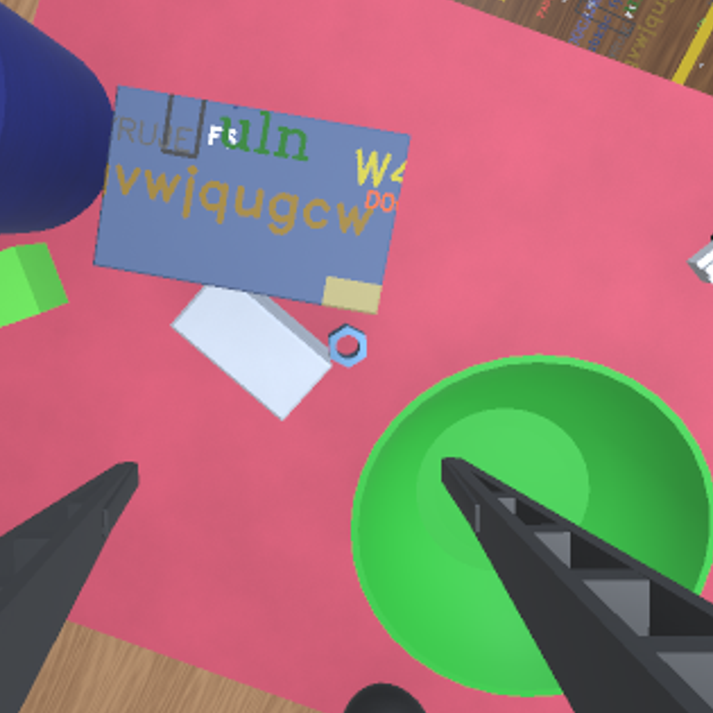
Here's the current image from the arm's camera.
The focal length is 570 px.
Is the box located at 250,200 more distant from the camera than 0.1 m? yes
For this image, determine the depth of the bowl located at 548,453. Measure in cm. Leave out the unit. 28
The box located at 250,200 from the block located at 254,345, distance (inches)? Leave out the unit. 3
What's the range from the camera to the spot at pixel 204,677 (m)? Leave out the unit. 0.30
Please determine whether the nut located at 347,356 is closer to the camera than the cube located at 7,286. no
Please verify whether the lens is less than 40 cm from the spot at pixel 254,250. yes
